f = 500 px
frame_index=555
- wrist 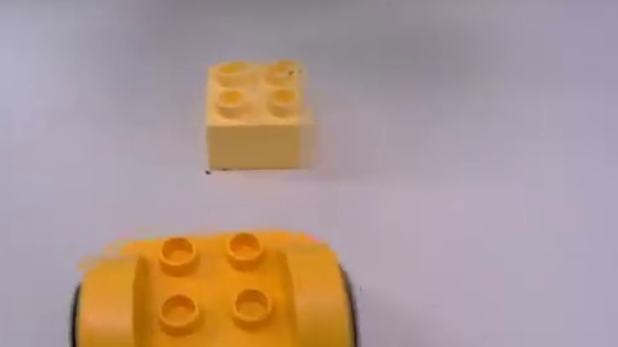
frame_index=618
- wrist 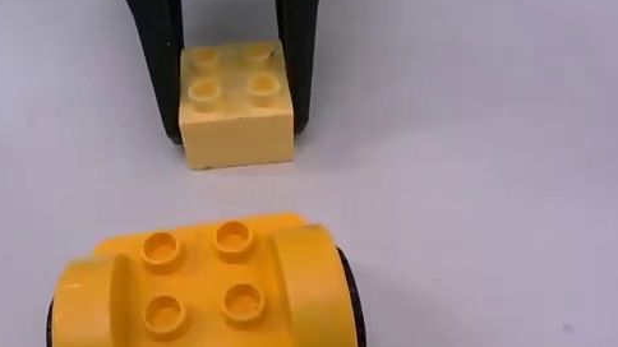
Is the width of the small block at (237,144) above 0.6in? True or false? True.
